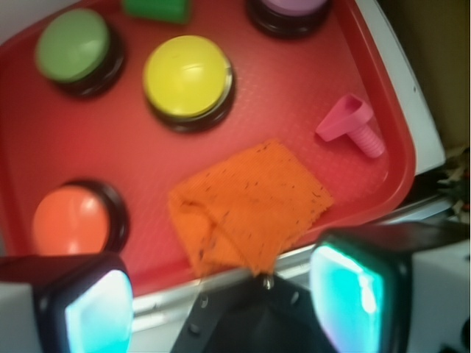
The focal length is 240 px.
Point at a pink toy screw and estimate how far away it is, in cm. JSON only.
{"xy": [350, 114], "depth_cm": 21.5}
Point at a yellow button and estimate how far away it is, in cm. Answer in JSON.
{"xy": [187, 71], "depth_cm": 19.9}
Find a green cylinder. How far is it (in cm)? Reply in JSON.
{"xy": [169, 12], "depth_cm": 22.3}
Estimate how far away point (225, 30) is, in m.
0.241
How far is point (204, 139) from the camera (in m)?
0.236
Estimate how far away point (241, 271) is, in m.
0.220
